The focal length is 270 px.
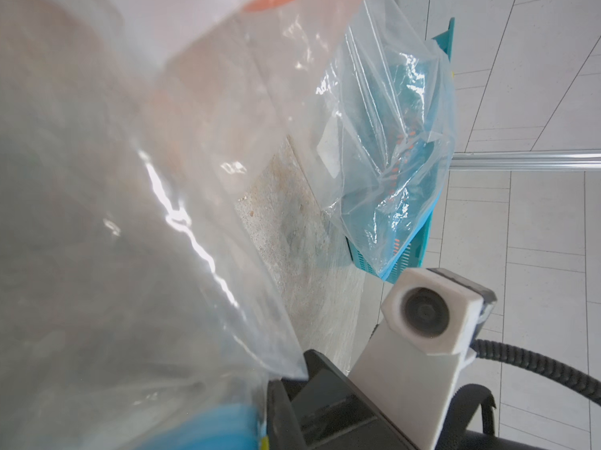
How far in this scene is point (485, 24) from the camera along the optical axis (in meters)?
0.527

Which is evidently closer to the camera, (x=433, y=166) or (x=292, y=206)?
(x=292, y=206)

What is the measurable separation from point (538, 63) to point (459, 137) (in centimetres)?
21.6

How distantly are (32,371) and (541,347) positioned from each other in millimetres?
824

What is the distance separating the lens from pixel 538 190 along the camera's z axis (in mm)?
743

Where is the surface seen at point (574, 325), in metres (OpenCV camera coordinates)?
(0.548, 0.192, 0.626)

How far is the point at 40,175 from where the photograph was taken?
5.8 centimetres

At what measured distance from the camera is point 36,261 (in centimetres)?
6.0

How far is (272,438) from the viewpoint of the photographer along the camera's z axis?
0.064m

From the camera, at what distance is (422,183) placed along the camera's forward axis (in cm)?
27.2

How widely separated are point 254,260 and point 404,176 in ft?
0.563

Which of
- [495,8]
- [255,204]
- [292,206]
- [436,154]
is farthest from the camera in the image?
[495,8]

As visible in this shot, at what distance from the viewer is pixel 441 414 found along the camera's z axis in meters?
0.130

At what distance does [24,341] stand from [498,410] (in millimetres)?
799

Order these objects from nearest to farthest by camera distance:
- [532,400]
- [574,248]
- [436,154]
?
[436,154], [532,400], [574,248]

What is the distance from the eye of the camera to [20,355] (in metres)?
0.059

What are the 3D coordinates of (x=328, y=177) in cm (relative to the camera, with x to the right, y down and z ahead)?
(2.3, -4.1, 25.5)

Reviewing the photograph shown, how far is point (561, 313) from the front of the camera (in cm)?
64.0

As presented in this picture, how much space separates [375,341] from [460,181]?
0.783 meters

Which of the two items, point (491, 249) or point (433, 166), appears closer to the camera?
point (433, 166)

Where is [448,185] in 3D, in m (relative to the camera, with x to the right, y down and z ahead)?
(0.405, -0.102, 0.819)

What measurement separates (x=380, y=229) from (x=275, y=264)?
0.402 feet
